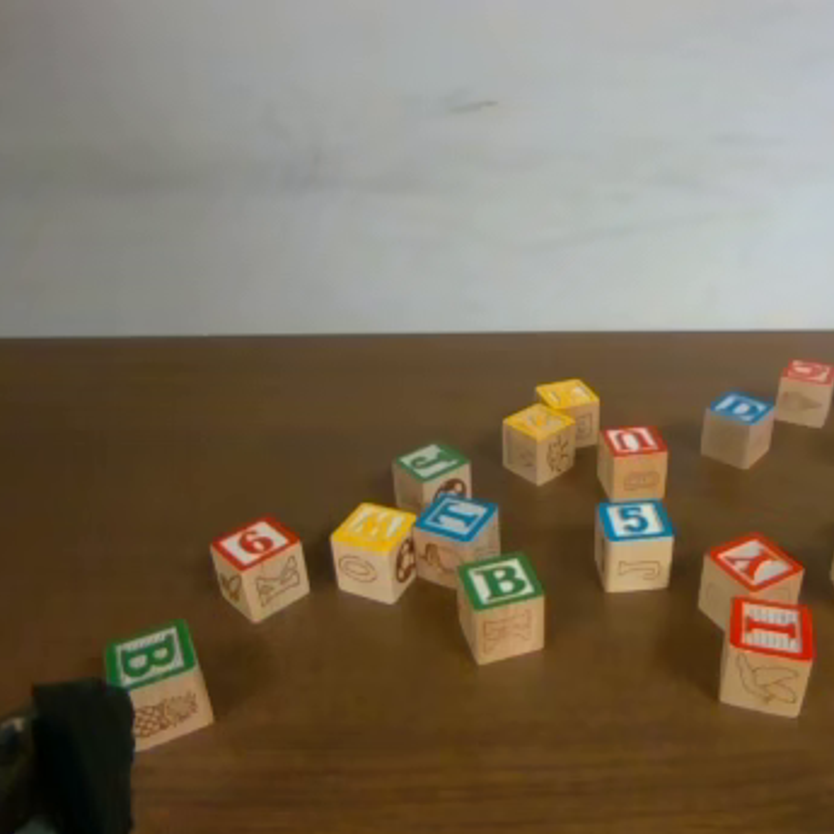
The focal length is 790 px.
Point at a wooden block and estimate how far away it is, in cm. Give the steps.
Position in the image: (148, 661)
Endpoints: (141, 636), (176, 736)
Apparent span = sqrt((176 - 141)^2 + (736 - 636)^2) = 106 px
Actual span: about 4.0 cm
Depth = focal length * actual span / apparent span = 790 * 4.0 / 106 = 29.8 cm
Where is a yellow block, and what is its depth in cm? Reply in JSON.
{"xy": [375, 528], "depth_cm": 35.9}
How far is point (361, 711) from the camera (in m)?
0.307
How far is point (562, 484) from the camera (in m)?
0.443
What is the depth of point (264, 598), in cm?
34.9
